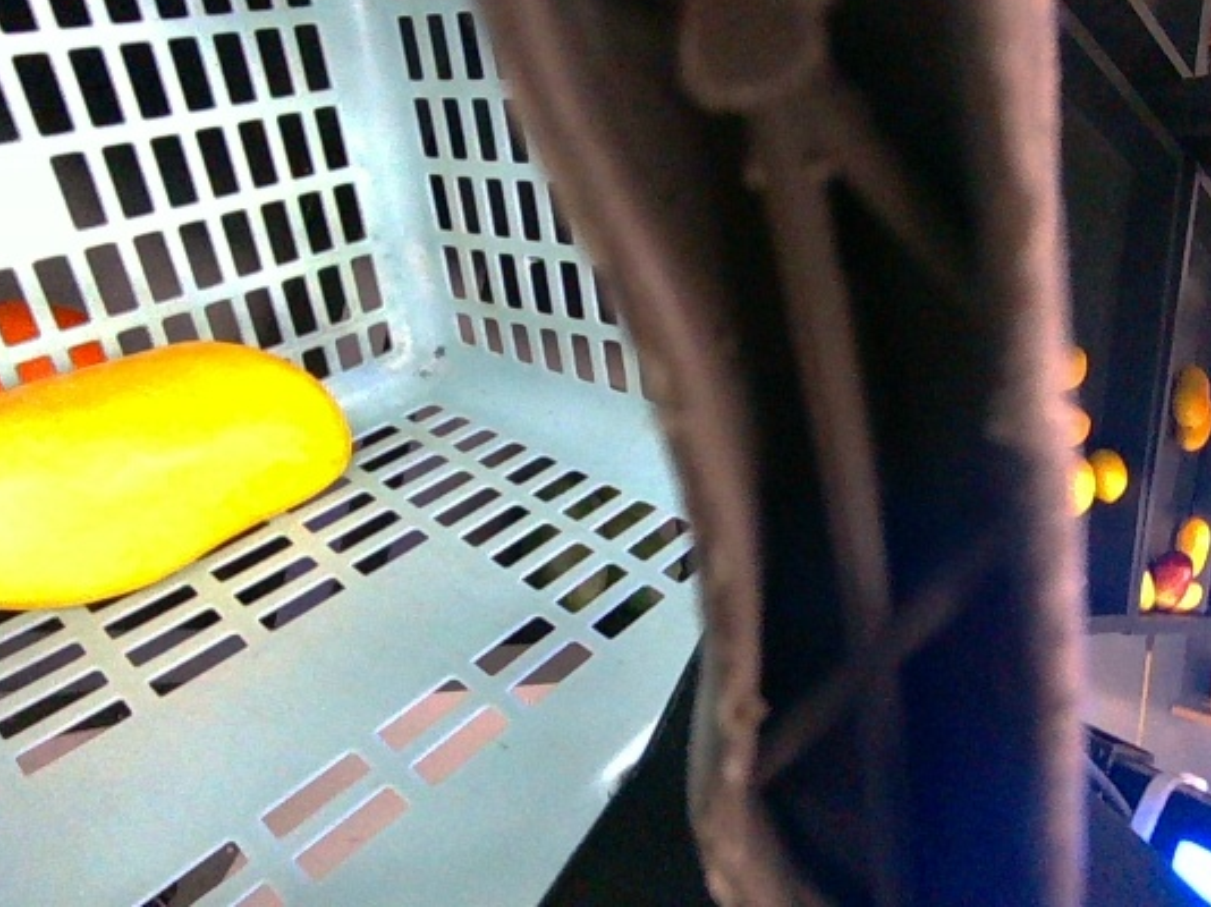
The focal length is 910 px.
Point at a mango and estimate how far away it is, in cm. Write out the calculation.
Position in the image: (137, 468)
Endpoints: (124, 359), (177, 570)
Size in pixels = √((177 − 124)² + (570 − 359)²) = 218 px
Physical size ≈ 6.2 cm
Distance from the camera = focal length × physical size ÷ size in pixels = 910 × 6.2 ÷ 218 = 25.9 cm
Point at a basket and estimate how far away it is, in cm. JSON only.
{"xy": [545, 418], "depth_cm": 32.9}
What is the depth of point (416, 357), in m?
0.353
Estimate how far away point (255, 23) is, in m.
0.281
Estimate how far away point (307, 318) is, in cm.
31.9
